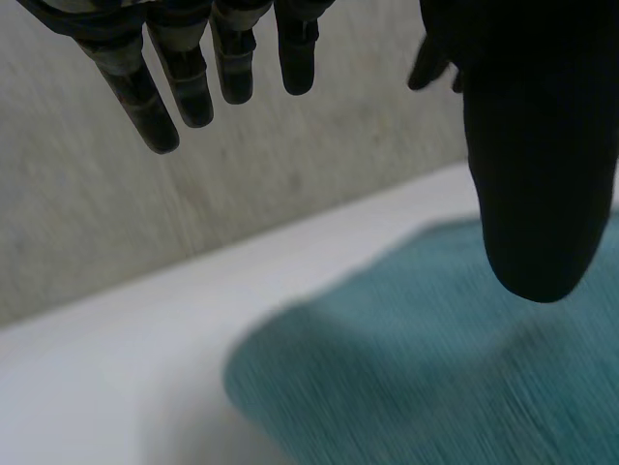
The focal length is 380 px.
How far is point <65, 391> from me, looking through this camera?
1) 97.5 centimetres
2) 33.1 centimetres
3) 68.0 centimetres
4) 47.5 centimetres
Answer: 2)
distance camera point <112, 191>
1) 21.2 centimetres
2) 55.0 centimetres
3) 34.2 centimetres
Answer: 2)
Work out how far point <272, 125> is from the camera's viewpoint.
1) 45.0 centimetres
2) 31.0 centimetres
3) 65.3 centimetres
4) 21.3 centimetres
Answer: 3)
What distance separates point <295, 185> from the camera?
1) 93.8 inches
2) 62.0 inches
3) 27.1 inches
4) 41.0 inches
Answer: 3)
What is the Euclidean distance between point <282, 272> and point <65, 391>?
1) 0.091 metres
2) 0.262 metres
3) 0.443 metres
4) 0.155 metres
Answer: 2)
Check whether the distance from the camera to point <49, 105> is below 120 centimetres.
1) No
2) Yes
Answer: 2)
